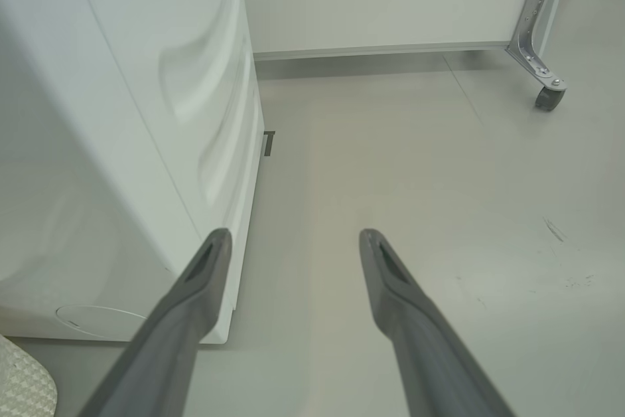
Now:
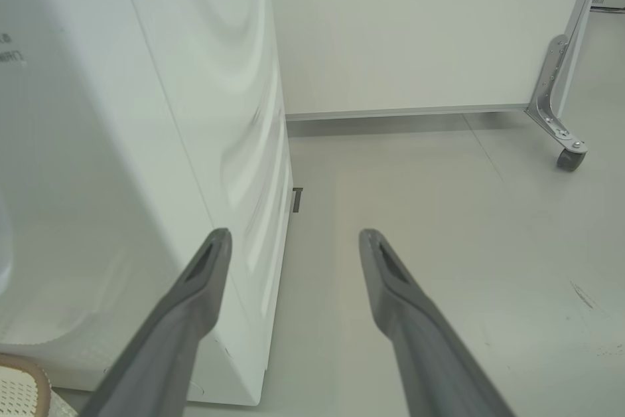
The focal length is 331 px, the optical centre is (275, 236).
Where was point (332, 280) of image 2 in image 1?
[304, 223]
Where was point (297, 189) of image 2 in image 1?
[269, 133]
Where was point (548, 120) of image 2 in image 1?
[529, 58]
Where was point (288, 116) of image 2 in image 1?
[256, 55]
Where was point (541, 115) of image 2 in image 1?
[522, 53]
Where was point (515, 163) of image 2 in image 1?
[493, 104]
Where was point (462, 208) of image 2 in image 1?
[438, 149]
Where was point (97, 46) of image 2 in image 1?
out of view
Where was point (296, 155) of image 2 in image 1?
[267, 97]
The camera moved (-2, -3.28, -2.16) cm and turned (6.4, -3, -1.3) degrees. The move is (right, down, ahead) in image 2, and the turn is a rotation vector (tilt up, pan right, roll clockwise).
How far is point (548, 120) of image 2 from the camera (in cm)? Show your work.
Same point in image 1: (529, 58)
Lens distortion: too large to triangulate
Depth by eye: about 70.1 cm
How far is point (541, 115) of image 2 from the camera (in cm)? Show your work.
Same point in image 1: (522, 53)
Lens distortion: too large to triangulate
Depth by eye: about 71.6 cm
